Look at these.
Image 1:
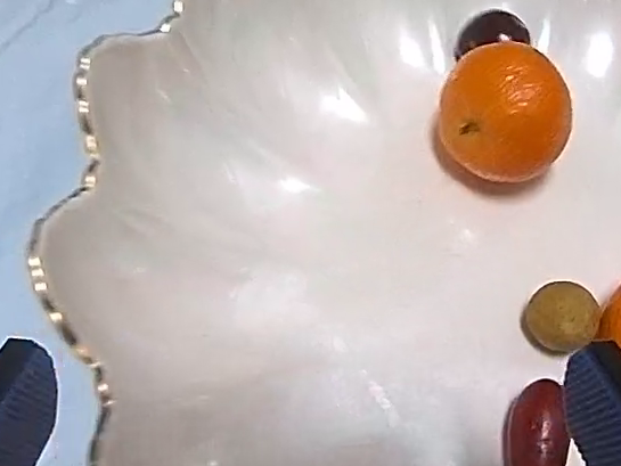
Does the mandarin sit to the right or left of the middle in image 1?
right
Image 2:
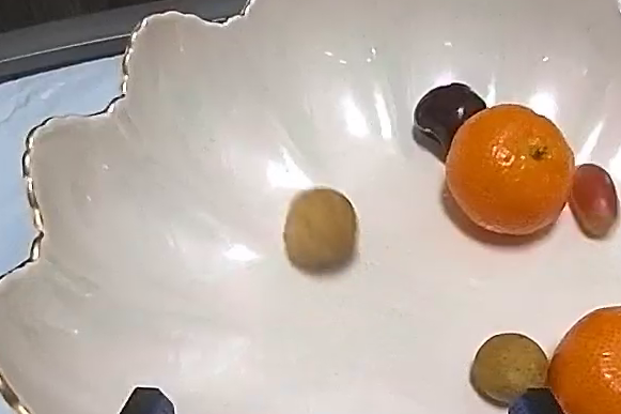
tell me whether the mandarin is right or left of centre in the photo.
right
